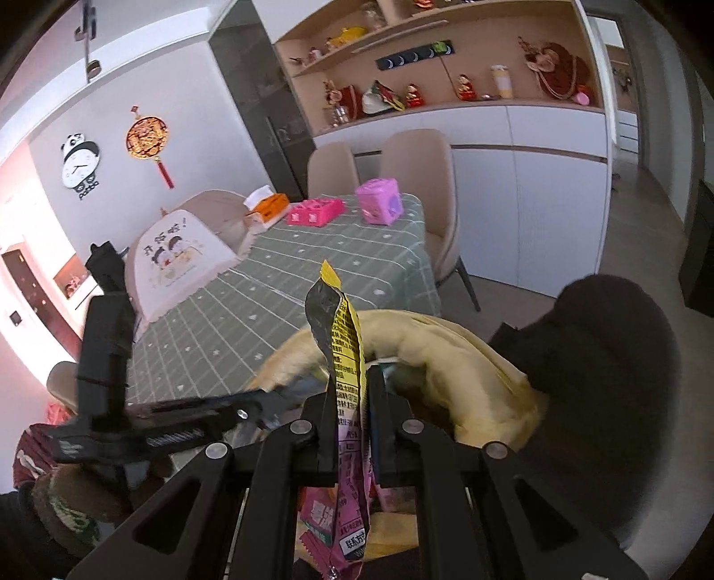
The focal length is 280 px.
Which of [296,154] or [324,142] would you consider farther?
[296,154]

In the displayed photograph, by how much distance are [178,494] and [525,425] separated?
22.6 centimetres

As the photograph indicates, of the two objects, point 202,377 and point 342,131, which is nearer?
point 202,377

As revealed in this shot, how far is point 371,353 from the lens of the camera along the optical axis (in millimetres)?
266

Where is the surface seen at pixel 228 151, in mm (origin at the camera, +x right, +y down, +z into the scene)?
(-1092, -1300, 1914)

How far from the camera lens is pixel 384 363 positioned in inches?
10.13

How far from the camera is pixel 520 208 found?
1.000 meters

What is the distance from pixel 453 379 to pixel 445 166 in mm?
918

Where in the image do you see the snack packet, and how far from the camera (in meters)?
(343,348), 0.117 meters

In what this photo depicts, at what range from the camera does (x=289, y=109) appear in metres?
1.506

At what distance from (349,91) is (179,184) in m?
1.474

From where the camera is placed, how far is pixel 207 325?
0.531 m

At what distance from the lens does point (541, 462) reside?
0.402ft

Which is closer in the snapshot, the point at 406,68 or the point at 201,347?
the point at 201,347

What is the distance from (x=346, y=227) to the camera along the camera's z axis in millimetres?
646

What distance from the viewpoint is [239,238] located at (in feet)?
2.667

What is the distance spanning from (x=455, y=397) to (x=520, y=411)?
0.061m

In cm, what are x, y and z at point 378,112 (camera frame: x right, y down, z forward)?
(12.5, -103.1, 122.7)
